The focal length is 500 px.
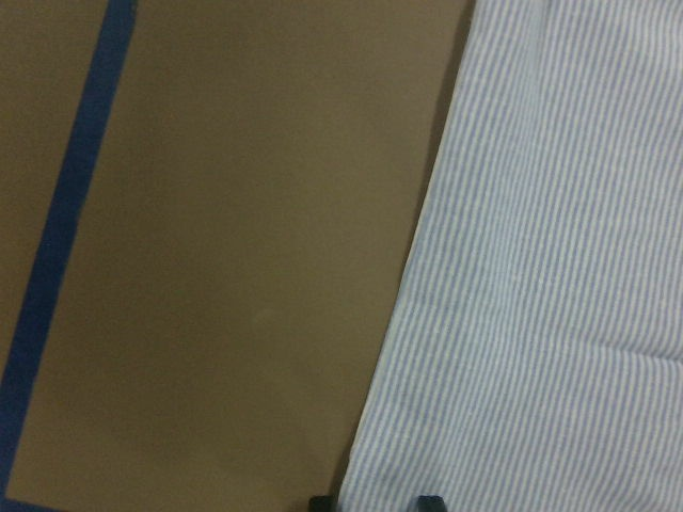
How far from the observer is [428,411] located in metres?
0.151

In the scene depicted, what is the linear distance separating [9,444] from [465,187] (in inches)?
6.24

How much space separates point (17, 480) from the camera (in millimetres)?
147

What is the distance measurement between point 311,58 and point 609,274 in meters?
0.118

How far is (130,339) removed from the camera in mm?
151

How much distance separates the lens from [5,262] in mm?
150

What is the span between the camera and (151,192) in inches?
6.01

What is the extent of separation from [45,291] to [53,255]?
1.1 centimetres

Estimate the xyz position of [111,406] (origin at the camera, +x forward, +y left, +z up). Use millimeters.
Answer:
(150, 70, -45)

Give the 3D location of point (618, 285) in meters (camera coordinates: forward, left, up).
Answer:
(0.159, -0.088, -0.008)

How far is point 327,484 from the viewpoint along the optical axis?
15.2cm

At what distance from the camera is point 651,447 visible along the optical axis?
0.512 feet

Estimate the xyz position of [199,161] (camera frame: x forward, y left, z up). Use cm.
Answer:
(15.4, 4.4, 3.0)

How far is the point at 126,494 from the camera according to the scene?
0.489 feet

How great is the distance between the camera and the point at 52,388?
14.9 cm

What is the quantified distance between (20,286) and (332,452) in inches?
4.23

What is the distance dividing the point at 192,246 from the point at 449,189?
81 mm

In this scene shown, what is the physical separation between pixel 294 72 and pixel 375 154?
0.036m
